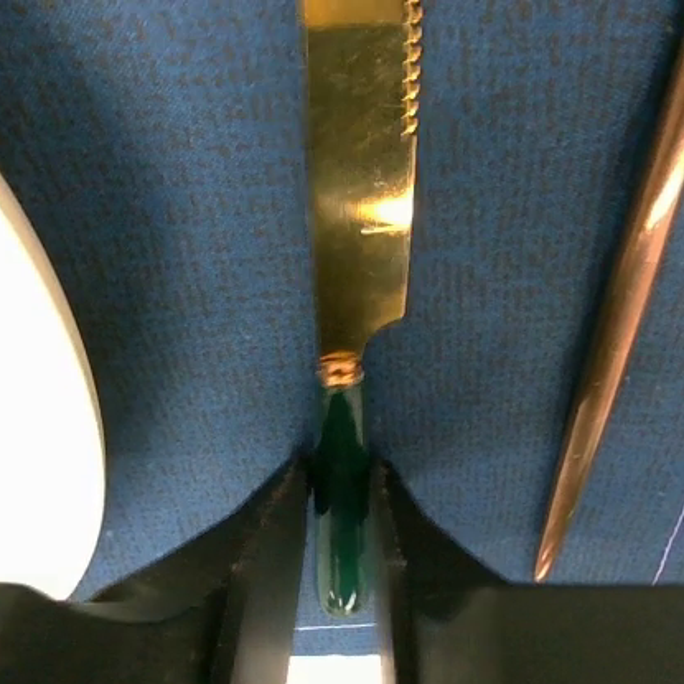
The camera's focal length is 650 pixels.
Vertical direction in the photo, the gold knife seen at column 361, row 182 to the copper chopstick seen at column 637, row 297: down.
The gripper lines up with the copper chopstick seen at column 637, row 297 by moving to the right.
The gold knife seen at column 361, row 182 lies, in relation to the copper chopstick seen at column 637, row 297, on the left side of it in the image.
